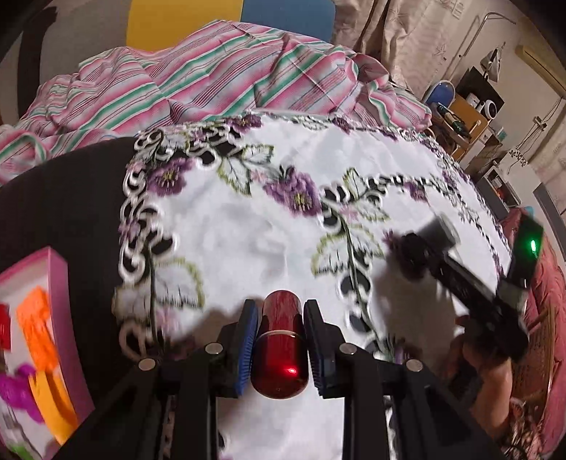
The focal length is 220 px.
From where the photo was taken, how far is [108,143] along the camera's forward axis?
0.23 meters

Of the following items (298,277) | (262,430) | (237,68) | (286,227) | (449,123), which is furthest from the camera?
(449,123)

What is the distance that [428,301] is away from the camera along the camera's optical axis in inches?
8.16

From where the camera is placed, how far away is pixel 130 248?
0.520ft

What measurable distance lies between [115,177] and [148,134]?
86 mm

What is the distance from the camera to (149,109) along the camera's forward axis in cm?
34.9

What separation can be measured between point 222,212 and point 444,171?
0.55m

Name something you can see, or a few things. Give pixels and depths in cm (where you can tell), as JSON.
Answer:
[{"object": "pink box", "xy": [38, 342]}, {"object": "embroidered white tablecloth", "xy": [249, 218], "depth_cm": 20.3}, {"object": "striped pink-green sheet", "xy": [212, 77], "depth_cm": 40.6}, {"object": "shiny red cylinder", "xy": [280, 351], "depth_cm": 8.5}]

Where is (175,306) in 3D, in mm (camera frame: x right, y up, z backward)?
(-77, -54, -140)

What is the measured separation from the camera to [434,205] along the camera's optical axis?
32.6cm

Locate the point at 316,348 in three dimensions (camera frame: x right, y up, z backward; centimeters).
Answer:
(1.3, -4.6, -7.8)

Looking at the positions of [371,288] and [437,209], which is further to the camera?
[437,209]

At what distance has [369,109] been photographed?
0.45 m

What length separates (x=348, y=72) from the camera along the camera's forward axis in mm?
438

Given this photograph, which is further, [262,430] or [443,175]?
[443,175]

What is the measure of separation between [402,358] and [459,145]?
2.21 m

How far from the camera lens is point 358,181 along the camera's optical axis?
291 mm

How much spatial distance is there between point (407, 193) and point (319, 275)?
0.761ft
